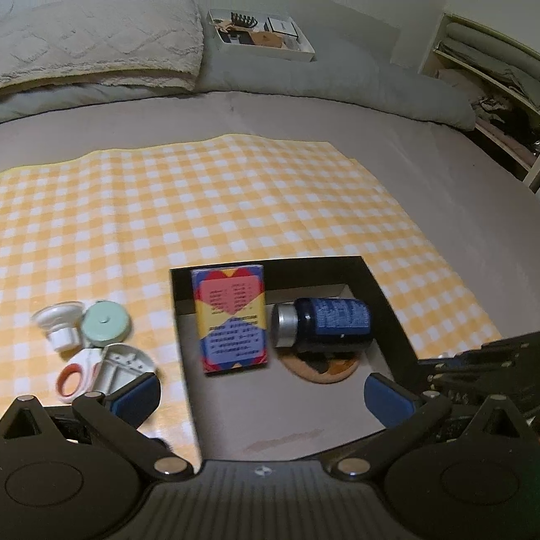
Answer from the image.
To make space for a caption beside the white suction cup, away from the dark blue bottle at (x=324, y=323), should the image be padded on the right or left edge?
left
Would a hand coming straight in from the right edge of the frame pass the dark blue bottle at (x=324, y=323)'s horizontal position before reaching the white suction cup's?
yes
